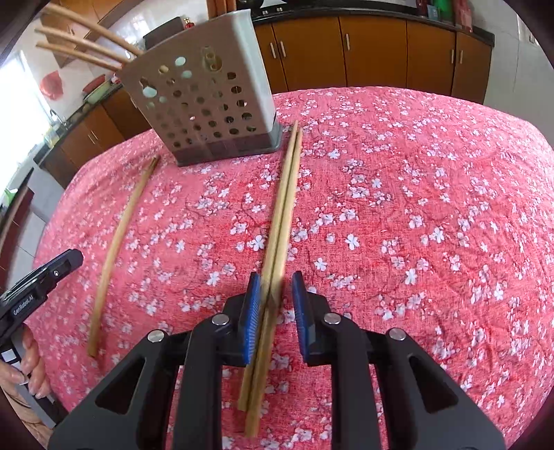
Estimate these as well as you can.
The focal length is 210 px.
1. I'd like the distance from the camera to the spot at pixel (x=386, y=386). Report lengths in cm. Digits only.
4.8
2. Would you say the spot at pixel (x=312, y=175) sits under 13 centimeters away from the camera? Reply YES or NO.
NO
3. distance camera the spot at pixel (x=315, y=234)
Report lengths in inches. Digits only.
5.8
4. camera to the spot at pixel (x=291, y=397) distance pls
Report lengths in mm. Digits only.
92
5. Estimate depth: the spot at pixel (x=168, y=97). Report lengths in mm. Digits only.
155
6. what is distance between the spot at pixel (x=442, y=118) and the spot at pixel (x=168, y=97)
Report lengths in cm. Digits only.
32.7
